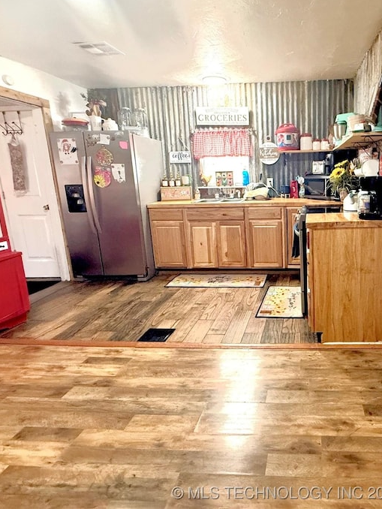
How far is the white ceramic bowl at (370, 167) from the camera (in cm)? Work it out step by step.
Opposite edges: (370, 159), (370, 176)
True span ≈ 14.7 cm
Span in the image = 176 − 159 = 17 px
Focal length ≈ 340 px
Distance = focal length × true span ÷ span in the image = 340 × 14.7 ÷ 17 = 294.0 cm
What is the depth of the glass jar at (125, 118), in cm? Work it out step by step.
Opposite edges: (124, 107), (124, 129)
True span ≈ 31.8 cm
Span in the image = 129 − 107 = 22 px
Distance = focal length × true span ÷ span in the image = 340 × 31.8 ÷ 22 = 491.5 cm
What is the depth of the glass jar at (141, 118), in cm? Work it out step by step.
Opposite edges: (139, 108), (142, 129)
True span ≈ 29.8 cm
Span in the image = √((142 − 139)² + (129 − 108)²) = 21 px
Distance = focal length × true span ÷ span in the image = 340 × 29.8 ÷ 21 = 482.5 cm
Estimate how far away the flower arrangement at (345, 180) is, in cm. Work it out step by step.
Opposite edges: (338, 162), (338, 195)
True span ≈ 30.4 cm
Span in the image = 195 − 162 = 33 px
Distance = focal length × true span ÷ span in the image = 340 × 30.4 ÷ 33 = 313.2 cm
